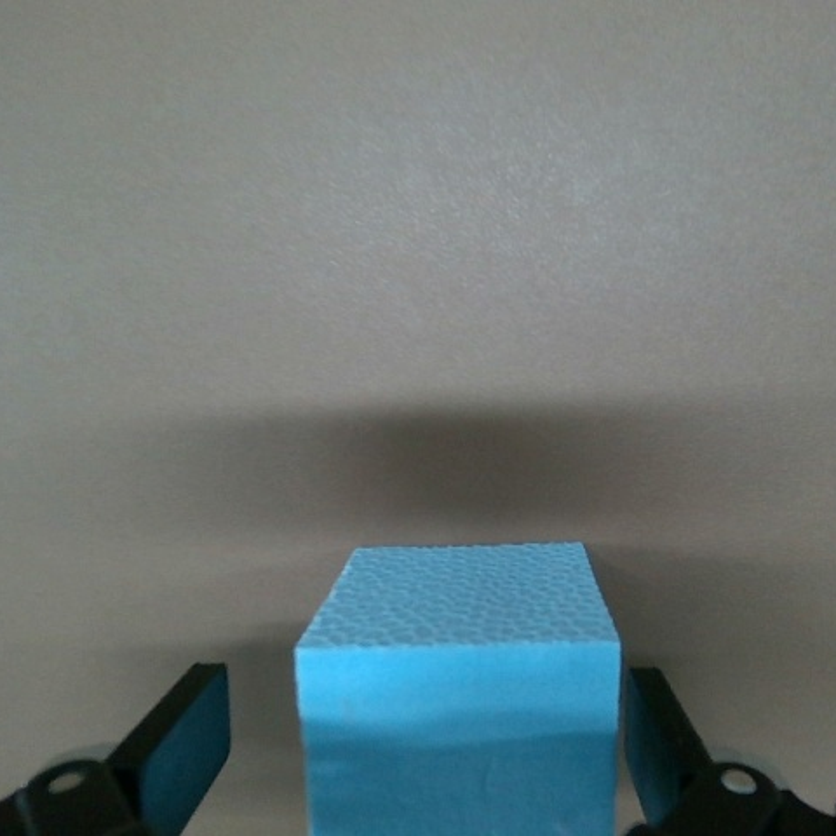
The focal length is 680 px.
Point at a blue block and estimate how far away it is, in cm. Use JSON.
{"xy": [460, 666], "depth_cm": 11.7}
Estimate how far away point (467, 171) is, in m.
0.150
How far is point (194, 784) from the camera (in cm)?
13.2
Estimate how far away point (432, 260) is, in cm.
15.3
